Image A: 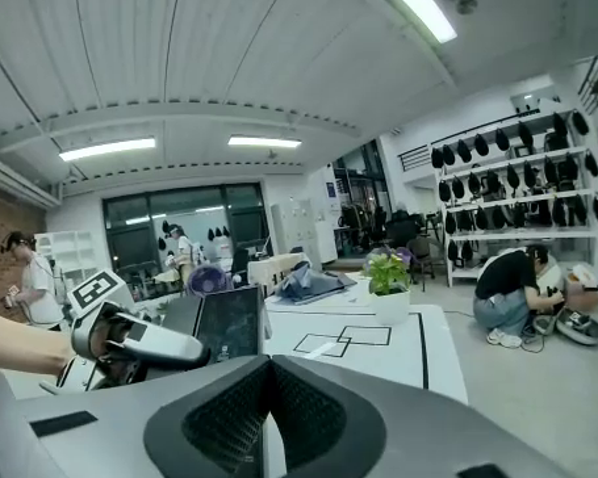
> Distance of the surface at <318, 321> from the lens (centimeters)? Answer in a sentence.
The camera sees the surface at <318, 321> at a depth of 46 cm.
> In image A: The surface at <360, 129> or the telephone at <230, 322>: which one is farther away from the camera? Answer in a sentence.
Between the surface at <360, 129> and the telephone at <230, 322>, the greater distance from the camera belongs to the surface at <360, 129>.
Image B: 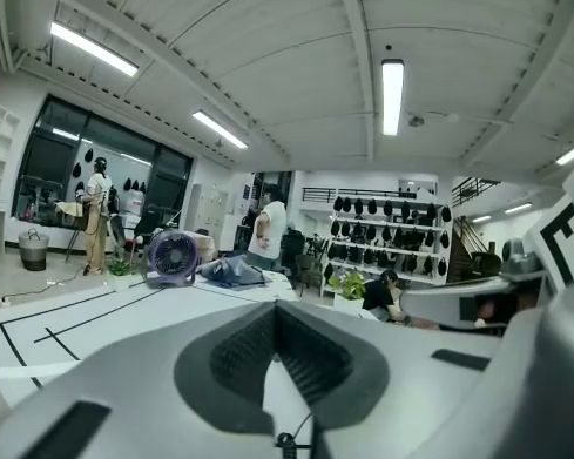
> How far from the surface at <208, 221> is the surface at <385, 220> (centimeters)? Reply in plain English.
Straight-line distance, the surface at <385, 220> to the surface at <208, 221>: 369 cm.
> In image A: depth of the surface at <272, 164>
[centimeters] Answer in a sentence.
The camera sees the surface at <272, 164> at a depth of 470 cm.
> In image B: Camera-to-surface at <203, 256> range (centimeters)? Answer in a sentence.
From where the picture was taken, the surface at <203, 256> is about 265 cm away.
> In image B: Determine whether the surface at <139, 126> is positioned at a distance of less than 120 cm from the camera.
no
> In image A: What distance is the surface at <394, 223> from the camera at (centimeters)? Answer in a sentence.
The camera is separated from the surface at <394, 223> by 312 cm.
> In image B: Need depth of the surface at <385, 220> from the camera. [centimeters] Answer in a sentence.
From the lens, the surface at <385, 220> is about 288 cm away.
